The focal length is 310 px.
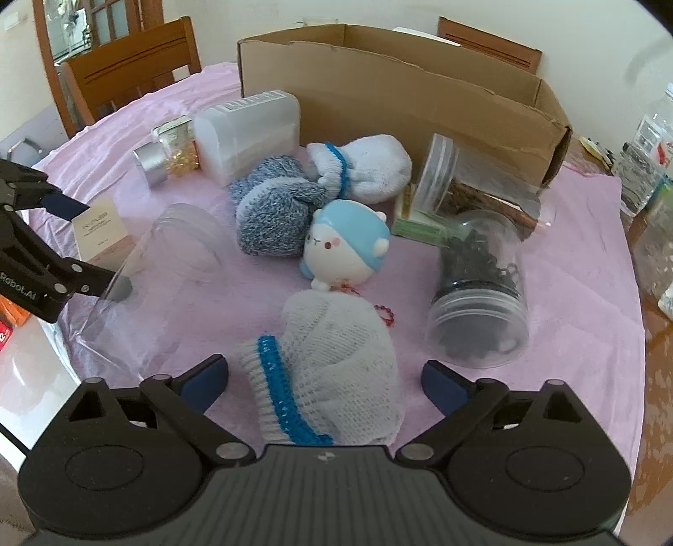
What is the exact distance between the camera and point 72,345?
14.7 centimetres

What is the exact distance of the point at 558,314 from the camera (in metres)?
0.177

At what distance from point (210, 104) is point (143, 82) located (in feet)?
1.551

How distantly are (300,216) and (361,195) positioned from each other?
4.3 centimetres

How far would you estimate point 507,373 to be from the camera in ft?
0.501

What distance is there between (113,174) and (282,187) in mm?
225

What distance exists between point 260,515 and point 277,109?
257 mm

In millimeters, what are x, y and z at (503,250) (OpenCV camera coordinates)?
(97, -20, 151)

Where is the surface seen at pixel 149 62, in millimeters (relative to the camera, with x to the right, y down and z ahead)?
(-455, -582, 553)

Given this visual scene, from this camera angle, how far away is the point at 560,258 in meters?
0.210

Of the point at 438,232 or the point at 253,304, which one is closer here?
the point at 253,304

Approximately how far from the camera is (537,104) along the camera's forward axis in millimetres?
264

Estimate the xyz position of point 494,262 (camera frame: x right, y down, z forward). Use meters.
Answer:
(0.087, -0.013, 0.145)

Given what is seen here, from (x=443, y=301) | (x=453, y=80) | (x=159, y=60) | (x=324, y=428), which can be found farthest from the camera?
(x=159, y=60)

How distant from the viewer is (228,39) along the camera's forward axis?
4.097 ft

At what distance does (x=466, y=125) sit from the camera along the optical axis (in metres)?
0.181

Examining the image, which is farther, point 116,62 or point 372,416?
point 116,62

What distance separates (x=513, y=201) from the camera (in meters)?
0.163

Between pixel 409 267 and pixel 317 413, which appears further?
pixel 409 267

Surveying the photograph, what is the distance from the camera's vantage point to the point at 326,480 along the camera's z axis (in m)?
0.048

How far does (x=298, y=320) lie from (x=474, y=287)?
8.0 centimetres

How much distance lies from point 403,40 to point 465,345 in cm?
39.8

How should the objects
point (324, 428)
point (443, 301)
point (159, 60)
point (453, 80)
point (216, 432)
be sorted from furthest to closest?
point (159, 60)
point (453, 80)
point (443, 301)
point (324, 428)
point (216, 432)
